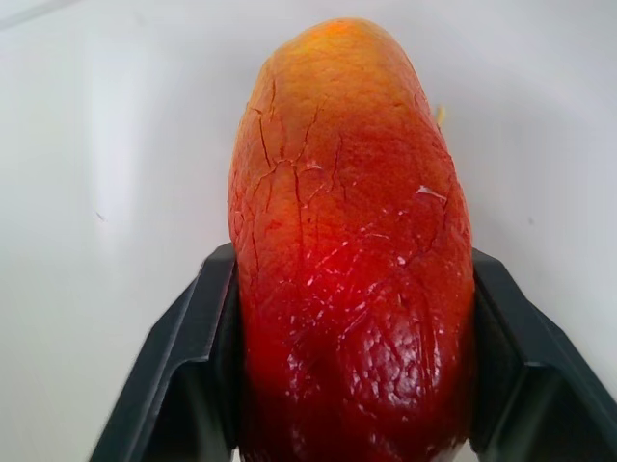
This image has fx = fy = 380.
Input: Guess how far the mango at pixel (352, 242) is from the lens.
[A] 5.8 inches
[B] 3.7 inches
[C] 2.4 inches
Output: [C] 2.4 inches
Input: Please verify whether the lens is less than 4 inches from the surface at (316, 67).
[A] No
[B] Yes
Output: [B] Yes
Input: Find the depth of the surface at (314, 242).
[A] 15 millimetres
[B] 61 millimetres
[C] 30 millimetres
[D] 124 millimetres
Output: [B] 61 millimetres
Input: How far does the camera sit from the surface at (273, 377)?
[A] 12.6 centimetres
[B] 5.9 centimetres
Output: [B] 5.9 centimetres
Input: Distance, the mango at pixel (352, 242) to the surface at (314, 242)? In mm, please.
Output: 6 millimetres
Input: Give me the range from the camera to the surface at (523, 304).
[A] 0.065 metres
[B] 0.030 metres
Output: [A] 0.065 metres
